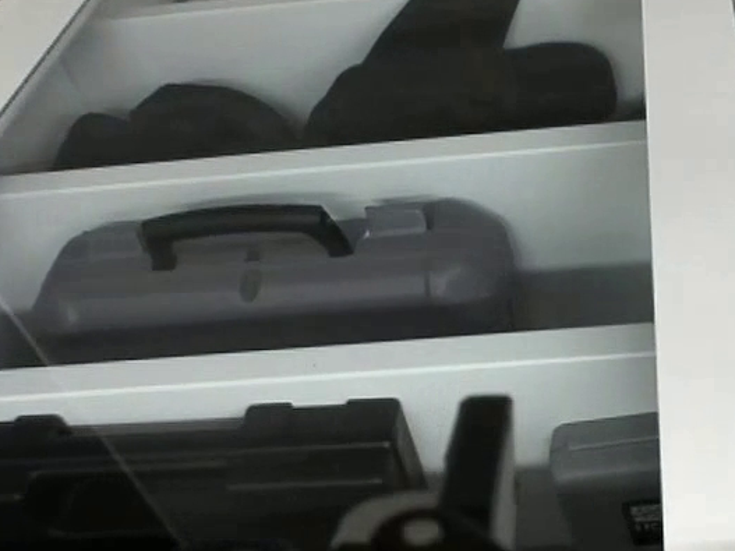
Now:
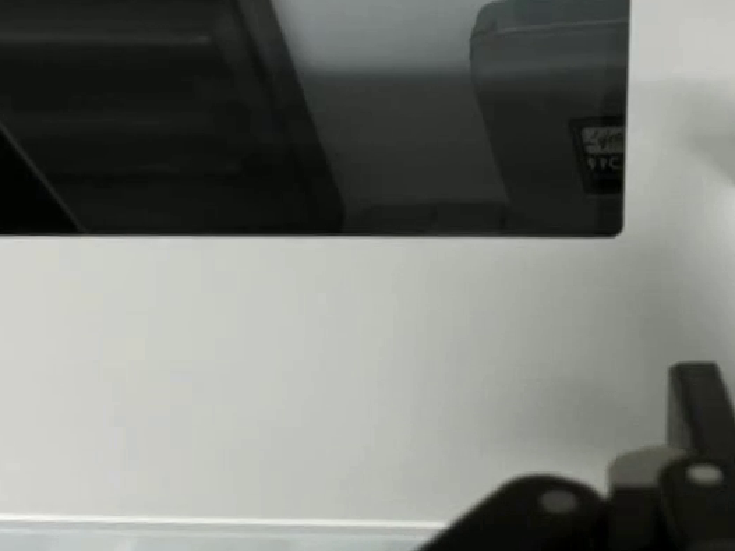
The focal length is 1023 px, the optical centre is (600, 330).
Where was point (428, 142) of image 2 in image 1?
[518, 511]
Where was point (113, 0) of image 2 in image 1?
[316, 455]
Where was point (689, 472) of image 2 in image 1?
on the gripper
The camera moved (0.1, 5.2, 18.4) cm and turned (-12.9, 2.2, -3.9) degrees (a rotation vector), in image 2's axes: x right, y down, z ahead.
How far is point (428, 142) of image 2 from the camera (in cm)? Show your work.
Same point in image 1: (518, 511)
Lens distortion: small
Without the rotation = (518, 511) rotated by (12.9, -2.2, 3.9) degrees = (475, 272)
Disparity in y = 272 - 142 = 130 px
Pixels from centre = 272 - 330 = -58 px
Depth = (focal length × move down - pixels from centre × move ahead) / disparity = (1023 × 5.2 - (-58) × 18.4) / 130 = (5319.6 - (-1067.2)) / 130 = 6386.8 / 130 = 49.1 cm
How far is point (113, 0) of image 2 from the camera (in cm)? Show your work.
Same point in image 1: (316, 455)
Lens distortion: small
Without the rotation = (316, 455) rotated by (12.9, -2.2, 3.9) degrees = (273, 203)
Disparity in y = 203 - 0 = 203 px
Pixels from centre = 203 - 330 = -127 px
Depth = (focal length × move down - pixels from centre × move ahead) / disparity = (1023 × 5.2 - (-127) × 18.4) / 203 = (5319.6 - (-2336.8)) / 203 = 7656.4 / 203 = 37.7 cm
